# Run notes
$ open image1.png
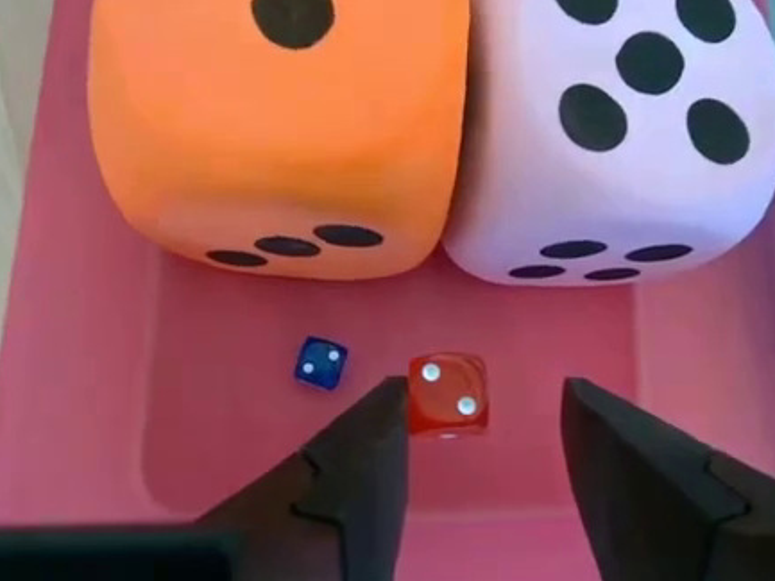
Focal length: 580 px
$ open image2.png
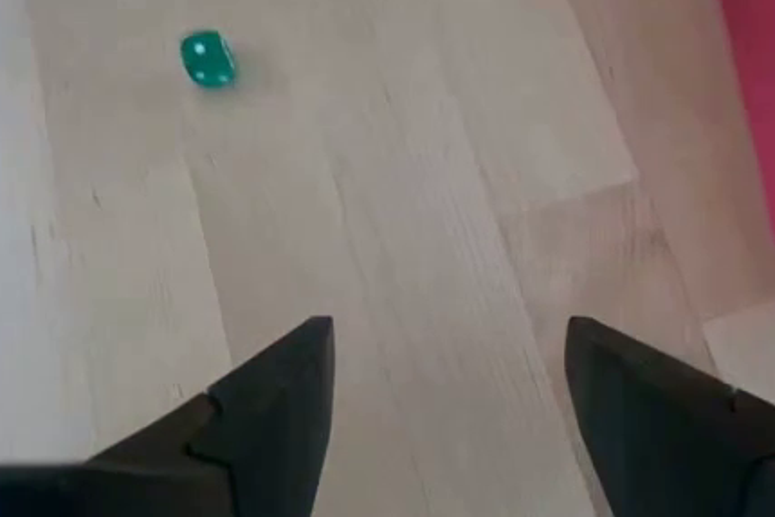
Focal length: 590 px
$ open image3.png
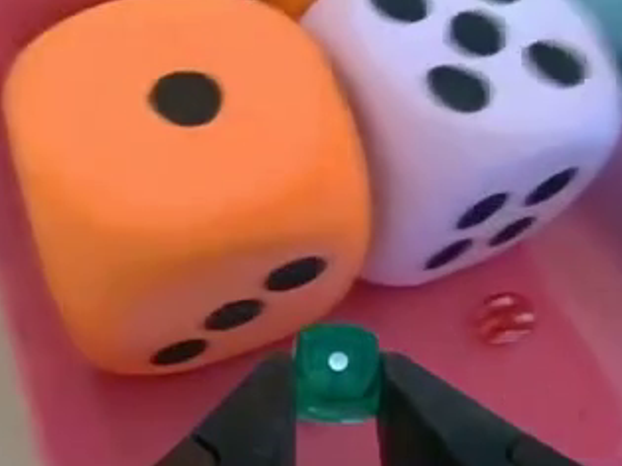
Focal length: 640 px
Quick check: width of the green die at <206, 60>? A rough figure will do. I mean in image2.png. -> About 16 millimetres
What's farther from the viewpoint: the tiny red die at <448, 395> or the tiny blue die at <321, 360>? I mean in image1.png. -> The tiny blue die
